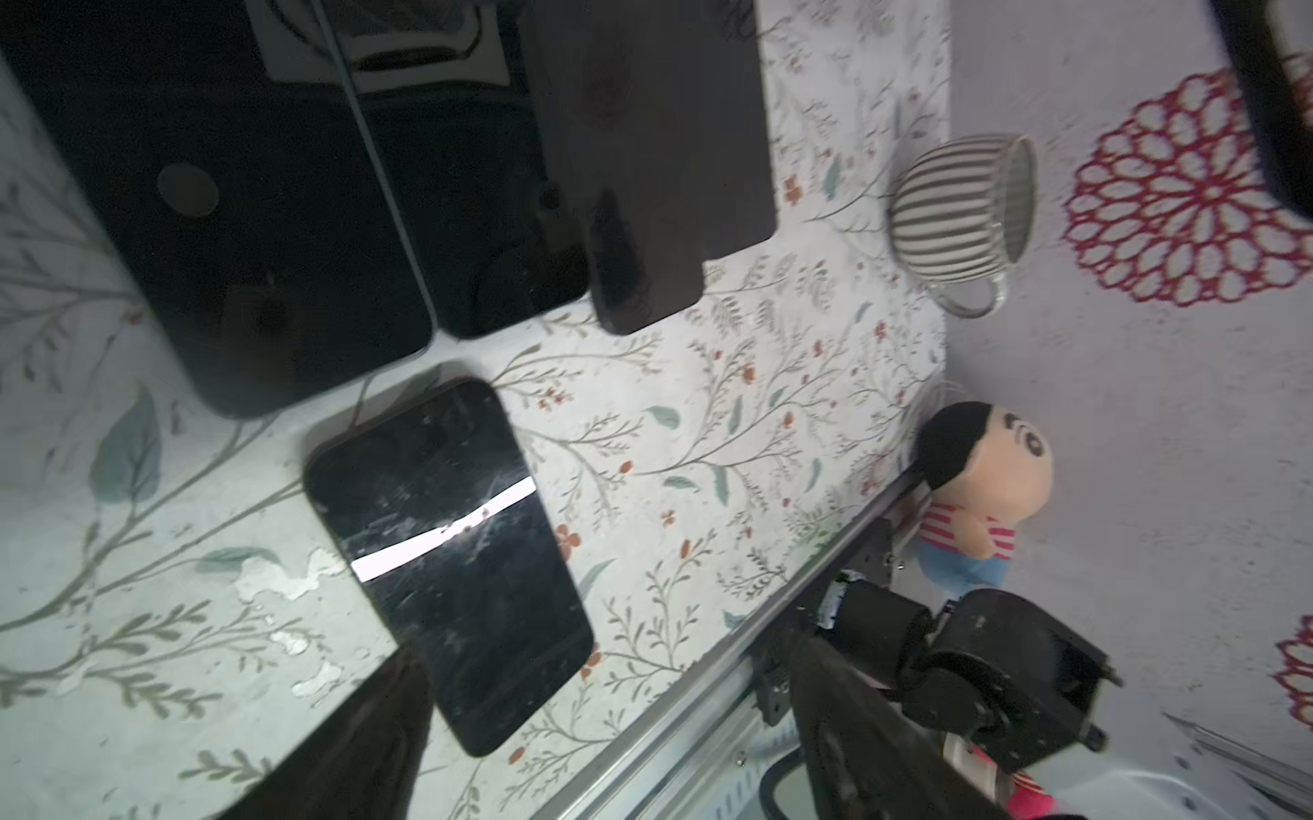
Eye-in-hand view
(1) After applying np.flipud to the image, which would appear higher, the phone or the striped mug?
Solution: the phone
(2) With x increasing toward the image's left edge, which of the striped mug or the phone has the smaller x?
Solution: the striped mug
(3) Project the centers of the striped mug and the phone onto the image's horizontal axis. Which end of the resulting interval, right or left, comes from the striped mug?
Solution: right
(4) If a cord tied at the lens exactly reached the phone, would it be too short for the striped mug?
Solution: yes
